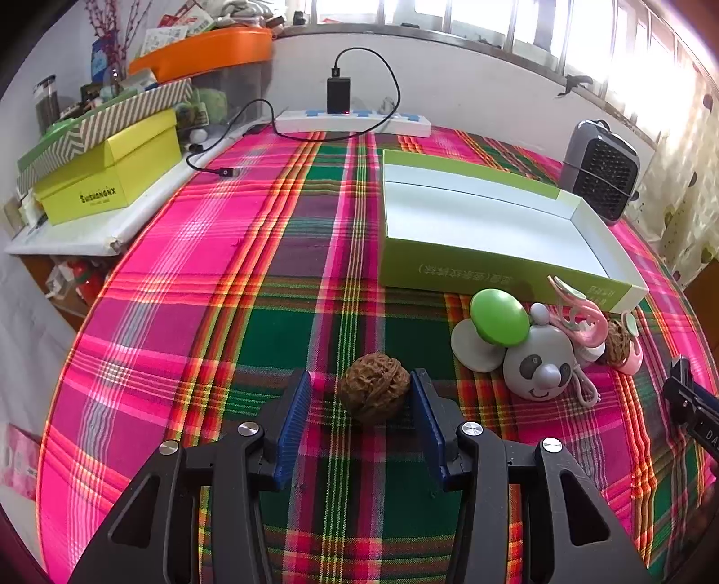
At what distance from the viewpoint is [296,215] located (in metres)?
0.212

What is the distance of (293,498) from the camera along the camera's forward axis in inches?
3.60

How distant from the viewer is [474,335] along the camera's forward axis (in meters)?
0.135

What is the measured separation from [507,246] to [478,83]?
481 millimetres

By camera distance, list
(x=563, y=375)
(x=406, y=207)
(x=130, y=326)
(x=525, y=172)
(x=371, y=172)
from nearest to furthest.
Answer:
(x=563, y=375), (x=130, y=326), (x=406, y=207), (x=371, y=172), (x=525, y=172)

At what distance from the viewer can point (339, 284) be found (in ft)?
0.544

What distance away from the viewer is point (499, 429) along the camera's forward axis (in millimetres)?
112

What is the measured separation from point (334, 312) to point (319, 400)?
51 mm

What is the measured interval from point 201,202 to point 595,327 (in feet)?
1.074

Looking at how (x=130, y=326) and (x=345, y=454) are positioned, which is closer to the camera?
(x=345, y=454)

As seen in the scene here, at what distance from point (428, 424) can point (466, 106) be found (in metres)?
0.628

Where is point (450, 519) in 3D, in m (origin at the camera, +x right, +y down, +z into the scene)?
(0.038, 0.090, 0.086)

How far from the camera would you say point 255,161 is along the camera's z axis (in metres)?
0.286

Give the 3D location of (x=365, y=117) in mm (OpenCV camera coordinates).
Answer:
(10, -296, 363)

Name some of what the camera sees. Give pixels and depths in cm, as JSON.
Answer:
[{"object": "plaid cloth", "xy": [252, 287], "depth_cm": 16.1}, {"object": "walnut", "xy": [374, 392], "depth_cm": 10.4}]

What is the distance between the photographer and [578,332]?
0.120m

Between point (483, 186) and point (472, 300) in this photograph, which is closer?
point (472, 300)

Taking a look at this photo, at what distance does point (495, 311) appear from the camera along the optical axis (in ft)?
0.391
